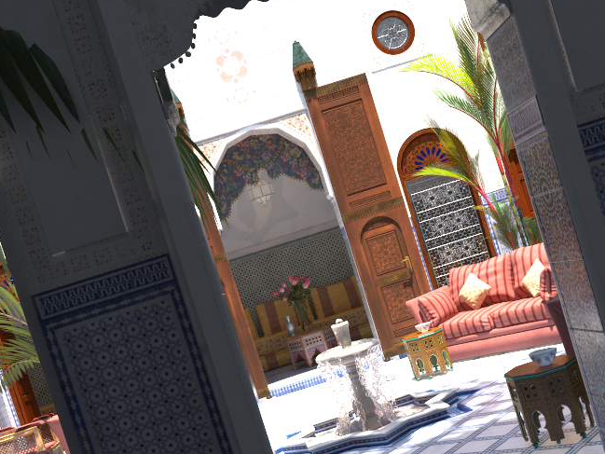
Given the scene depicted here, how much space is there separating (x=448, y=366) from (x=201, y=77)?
3369 millimetres

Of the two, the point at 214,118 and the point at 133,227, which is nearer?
the point at 133,227

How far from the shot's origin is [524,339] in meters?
5.84

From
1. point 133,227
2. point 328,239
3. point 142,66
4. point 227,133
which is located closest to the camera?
point 142,66

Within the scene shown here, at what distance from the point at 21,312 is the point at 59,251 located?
351cm

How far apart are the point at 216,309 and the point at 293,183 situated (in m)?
7.37

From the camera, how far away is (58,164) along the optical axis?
106 inches

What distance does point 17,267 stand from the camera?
2611 mm

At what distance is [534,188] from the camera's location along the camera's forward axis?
2.74 meters

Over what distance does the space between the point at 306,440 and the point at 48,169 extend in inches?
104

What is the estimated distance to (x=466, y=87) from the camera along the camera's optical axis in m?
7.08

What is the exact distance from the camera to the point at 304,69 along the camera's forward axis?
740cm

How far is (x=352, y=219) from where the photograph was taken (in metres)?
7.35

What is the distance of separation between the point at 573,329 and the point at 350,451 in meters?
1.93

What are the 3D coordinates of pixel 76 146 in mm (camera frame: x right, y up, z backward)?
(-735, 258, -2695)

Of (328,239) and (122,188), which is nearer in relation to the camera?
(122,188)

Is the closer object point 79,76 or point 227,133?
point 79,76

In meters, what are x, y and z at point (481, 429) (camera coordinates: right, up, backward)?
(0.88, -1.00, -3.96)

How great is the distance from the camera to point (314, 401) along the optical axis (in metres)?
6.40

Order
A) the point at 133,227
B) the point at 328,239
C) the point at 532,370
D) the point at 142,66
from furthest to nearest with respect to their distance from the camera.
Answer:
the point at 328,239, the point at 532,370, the point at 133,227, the point at 142,66

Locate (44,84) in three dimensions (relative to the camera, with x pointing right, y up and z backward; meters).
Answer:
(-0.82, 0.45, -2.66)

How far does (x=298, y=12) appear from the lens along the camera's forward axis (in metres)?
7.52

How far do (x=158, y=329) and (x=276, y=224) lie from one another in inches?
277
